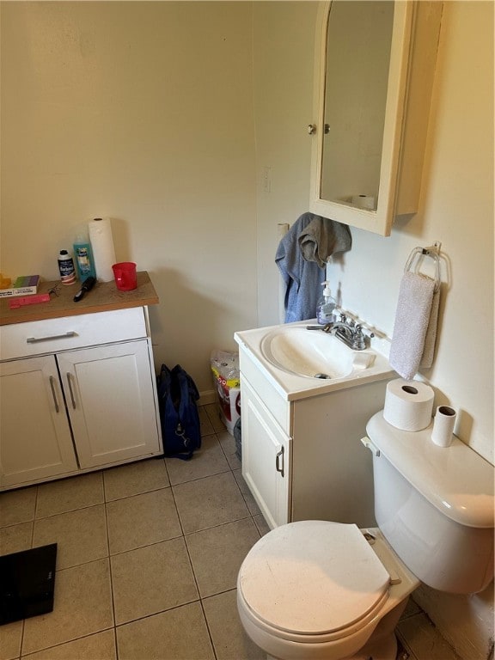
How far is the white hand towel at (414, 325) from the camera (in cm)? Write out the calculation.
Endpoints: (420, 273), (402, 378)
True span ≈ 30.2 cm
Apparent span = sqrt((420 - 402)^2 + (378 - 273)^2) = 107 px
Focal length ≈ 450 px
Distance from the camera = focal length * true span / apparent span = 450 * 30.2 / 107 = 127.0 cm
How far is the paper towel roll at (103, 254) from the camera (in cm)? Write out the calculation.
Endpoints: (97, 217), (107, 282)
True span ≈ 30.7 cm
Apparent span = sqrt((107 - 97)^2 + (282 - 217)^2) = 66 px
Distance from the camera = focal length * true span / apparent span = 450 * 30.7 / 66 = 209.3 cm
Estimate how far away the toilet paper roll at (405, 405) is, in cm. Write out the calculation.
Endpoints: (412, 380), (412, 432)
True span ≈ 14.5 cm
Apparent span = 432 - 380 = 52 px
Distance from the camera = focal length * true span / apparent span = 450 * 14.5 / 52 = 125.5 cm
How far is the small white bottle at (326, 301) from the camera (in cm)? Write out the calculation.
Endpoints: (328, 282), (321, 325)
True span ≈ 17.0 cm
Apparent span = sqrt((328 - 321)^2 + (325 - 282)^2) = 44 px
Distance from the camera = focal length * true span / apparent span = 450 * 17.0 / 44 = 173.9 cm
